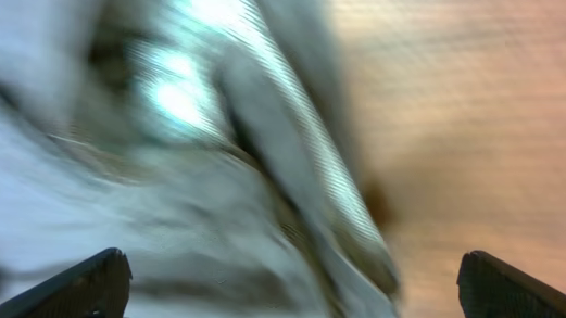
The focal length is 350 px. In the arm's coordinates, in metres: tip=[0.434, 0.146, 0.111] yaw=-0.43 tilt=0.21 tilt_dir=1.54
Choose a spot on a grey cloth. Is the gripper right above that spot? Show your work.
Grey cloth: at (242, 271)
Going straight down, the gripper lands at: (310, 158)
Error right in the image ≈ -0.040 m
Error up in the image ≈ -0.074 m
Image right, in the arm's axes = (cos(yaw), sin(yaw)) = (cos(-0.43), sin(-0.43)) = (0.909, -0.417)
Image up, in the arm's axes = (-sin(yaw), cos(yaw)) = (0.417, 0.909)
Move = error right × image right + error up × image up = -0.040 × (0.909, -0.417) + (-0.074) × (0.417, 0.909) = (-0.067, -0.051) m
Target = tip + move = (0.434, 0.146) + (-0.067, -0.051) = (0.367, 0.095) m
Distance to move = √((-0.067)² + (-0.051)²) = 0.084 m
Lined up (within 0.02 m)? 0.084 ≥ 0.02, so no
